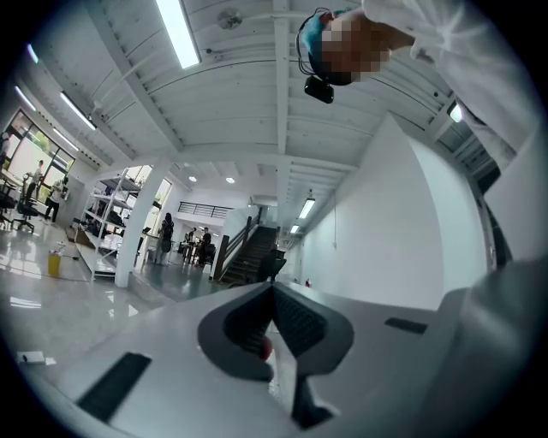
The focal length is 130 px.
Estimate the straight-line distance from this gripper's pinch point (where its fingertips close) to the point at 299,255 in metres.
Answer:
5.80

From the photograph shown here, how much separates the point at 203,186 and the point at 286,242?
18.065 ft

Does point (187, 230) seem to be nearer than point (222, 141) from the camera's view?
No

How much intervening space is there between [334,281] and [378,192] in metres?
1.68

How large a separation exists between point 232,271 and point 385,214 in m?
3.79

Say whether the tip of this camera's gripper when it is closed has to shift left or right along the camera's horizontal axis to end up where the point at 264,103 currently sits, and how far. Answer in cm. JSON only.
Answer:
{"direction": "left", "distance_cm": 13.0}

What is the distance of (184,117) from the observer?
143.2 centimetres

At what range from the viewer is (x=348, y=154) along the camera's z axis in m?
1.74

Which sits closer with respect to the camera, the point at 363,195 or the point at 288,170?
the point at 363,195

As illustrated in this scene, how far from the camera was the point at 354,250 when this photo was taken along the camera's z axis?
1.65 meters

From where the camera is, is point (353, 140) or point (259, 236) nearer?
point (353, 140)

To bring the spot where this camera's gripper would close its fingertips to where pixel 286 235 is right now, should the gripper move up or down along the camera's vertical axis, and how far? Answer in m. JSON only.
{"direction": "down", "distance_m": 0.695}

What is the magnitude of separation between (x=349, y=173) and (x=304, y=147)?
95.4 centimetres

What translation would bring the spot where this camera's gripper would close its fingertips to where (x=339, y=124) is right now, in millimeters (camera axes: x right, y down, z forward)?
(834, -1279, 1237)

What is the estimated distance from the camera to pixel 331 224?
2.72 m

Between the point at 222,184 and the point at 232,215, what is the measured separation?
3744 mm

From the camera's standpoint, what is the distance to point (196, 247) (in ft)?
15.34

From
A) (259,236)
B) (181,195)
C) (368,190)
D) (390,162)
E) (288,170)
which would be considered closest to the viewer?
(390,162)

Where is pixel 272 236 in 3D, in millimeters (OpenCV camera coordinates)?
(-73, 829, 6071)

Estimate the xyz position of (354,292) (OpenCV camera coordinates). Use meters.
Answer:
(1.075, 0.987, 1.447)

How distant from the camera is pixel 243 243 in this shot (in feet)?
16.42

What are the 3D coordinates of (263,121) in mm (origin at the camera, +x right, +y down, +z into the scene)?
(-148, -1328, 1500)

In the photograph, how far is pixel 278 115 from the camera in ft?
4.11

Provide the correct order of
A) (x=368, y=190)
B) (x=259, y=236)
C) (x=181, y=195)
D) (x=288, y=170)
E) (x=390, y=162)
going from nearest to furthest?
(x=390, y=162), (x=368, y=190), (x=288, y=170), (x=259, y=236), (x=181, y=195)

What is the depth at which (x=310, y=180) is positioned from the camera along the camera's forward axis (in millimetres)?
2586

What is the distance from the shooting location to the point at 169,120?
1.43 metres

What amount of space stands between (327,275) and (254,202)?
5561 mm
